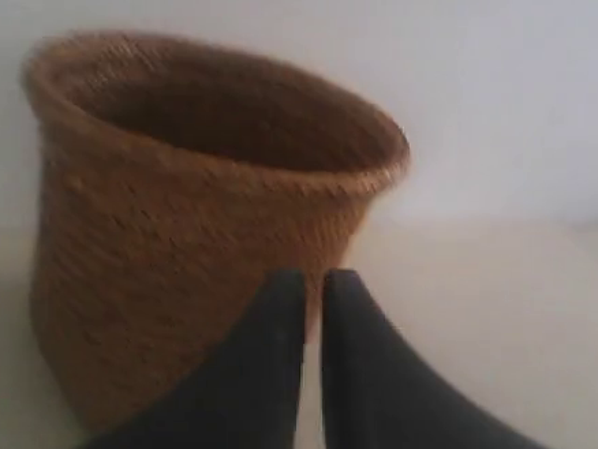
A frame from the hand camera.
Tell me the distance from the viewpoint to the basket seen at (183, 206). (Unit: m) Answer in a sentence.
The basket seen at (183, 206) lies at roughly 0.377 metres from the camera.
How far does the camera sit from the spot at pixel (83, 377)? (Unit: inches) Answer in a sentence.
The spot at pixel (83, 377) appears at a camera distance of 17.3 inches.
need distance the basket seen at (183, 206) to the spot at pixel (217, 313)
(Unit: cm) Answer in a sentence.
Measured point to point, the basket seen at (183, 206) and the spot at pixel (217, 313) are 8.0 centimetres apart.
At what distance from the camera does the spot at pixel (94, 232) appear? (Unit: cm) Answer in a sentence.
The spot at pixel (94, 232) lies at roughly 39.5 centimetres from the camera.
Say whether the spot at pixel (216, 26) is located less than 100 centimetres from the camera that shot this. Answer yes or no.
yes
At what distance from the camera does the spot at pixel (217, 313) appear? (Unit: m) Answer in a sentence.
Measured from the camera, the spot at pixel (217, 313) is 0.422 metres away.
